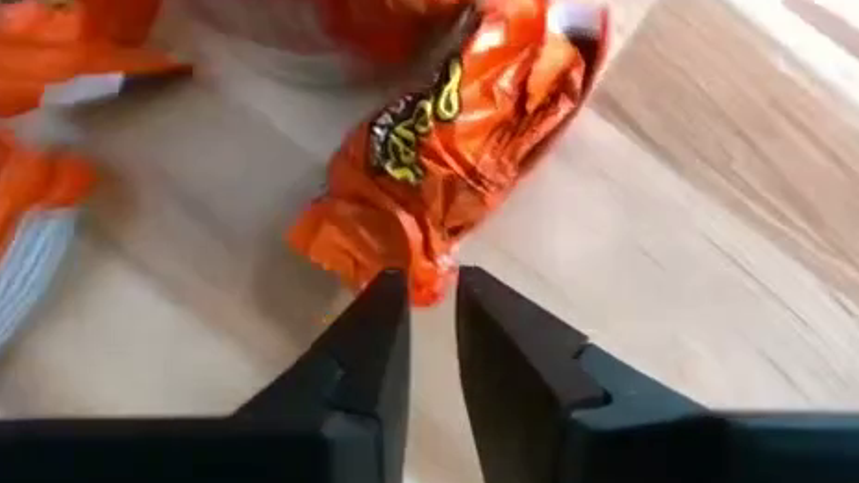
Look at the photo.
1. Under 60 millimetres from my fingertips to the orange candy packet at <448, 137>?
yes
